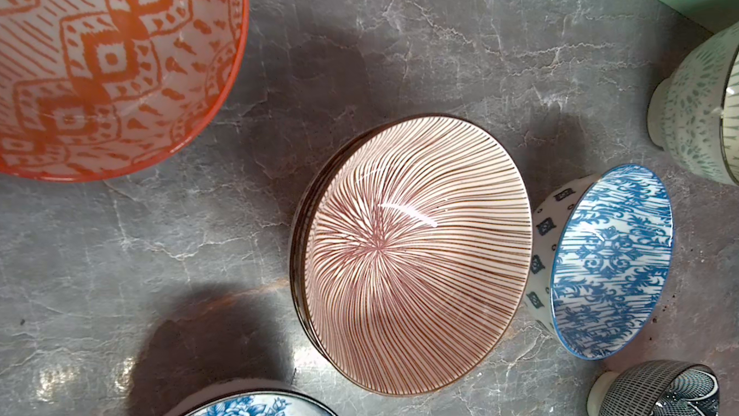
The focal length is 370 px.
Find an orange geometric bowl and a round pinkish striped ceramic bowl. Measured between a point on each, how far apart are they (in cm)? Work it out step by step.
Orange geometric bowl: at (48, 47), depth ≈ 14.9 cm
Round pinkish striped ceramic bowl: at (413, 223), depth ≈ 20.3 cm
Difference in the image plane ≈ 17.2 cm
Depth difference = 20.3 - 14.9 = 5.4 cm
Distance = √(difference in the image plane² + depth difference²) = √(17.2² + 5.4²) = 18.0 cm
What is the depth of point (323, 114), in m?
0.205
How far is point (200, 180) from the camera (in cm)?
18.7
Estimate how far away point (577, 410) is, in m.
0.346
